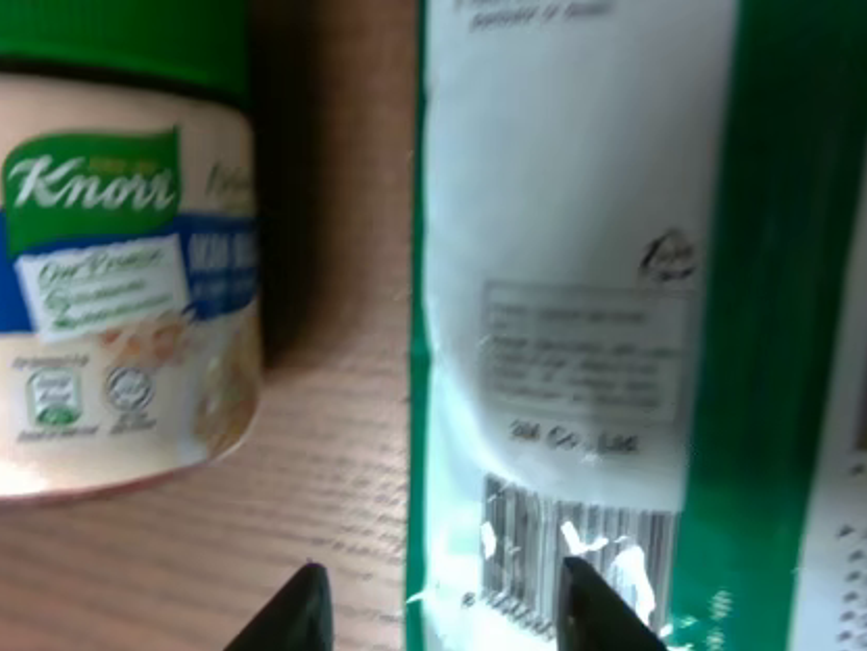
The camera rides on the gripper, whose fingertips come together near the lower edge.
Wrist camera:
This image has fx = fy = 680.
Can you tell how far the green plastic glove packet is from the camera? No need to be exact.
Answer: Roughly 106 millimeters
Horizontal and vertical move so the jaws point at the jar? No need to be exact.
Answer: Left by 53 millimeters, up by 62 millimeters
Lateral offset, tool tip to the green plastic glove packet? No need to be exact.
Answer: Right by 52 millimeters
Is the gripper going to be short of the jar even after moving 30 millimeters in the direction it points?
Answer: Nope
